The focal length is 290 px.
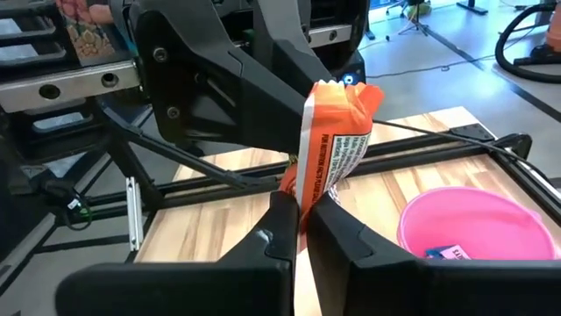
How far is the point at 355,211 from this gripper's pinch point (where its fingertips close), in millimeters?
449

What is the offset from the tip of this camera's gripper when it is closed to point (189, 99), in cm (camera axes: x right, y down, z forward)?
(-4.8, -4.2, 1.0)

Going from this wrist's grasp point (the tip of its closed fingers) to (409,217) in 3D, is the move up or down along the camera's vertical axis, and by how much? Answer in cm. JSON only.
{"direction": "down", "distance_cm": 5.9}

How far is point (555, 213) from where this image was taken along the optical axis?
420 millimetres

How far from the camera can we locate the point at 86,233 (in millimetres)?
2036

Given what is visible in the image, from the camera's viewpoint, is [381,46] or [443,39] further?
[381,46]

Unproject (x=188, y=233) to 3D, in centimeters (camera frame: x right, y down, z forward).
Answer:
(-18.9, 15.8, 59.5)

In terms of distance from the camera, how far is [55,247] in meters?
2.00

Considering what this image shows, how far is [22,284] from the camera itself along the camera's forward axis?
1796 millimetres

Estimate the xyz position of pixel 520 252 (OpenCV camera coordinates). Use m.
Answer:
(0.282, 0.111, 0.329)

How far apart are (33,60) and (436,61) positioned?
3.39 meters

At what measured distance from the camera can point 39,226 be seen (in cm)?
222.2

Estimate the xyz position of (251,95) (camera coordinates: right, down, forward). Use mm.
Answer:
(-9, -20, 92)

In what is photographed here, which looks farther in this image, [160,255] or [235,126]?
[160,255]

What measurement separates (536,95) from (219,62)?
2756mm

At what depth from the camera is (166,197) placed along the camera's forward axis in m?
0.69

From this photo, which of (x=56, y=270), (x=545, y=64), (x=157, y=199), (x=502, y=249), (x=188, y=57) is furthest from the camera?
(x=545, y=64)

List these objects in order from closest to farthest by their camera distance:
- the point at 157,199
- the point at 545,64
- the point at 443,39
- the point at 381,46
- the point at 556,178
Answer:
1. the point at 157,199
2. the point at 556,178
3. the point at 545,64
4. the point at 443,39
5. the point at 381,46

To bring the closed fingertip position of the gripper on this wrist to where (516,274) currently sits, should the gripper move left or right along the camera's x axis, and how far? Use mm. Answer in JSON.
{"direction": "right", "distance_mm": 19}

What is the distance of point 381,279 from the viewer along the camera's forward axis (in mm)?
48

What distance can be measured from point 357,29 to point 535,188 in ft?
1.60

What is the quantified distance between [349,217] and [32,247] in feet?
9.07

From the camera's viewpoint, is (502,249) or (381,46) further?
(381,46)

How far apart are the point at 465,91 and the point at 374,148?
7.198 ft

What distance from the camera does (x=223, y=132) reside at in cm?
11.3

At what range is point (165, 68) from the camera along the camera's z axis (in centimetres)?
10.9

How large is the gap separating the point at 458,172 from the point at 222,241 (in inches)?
18.62
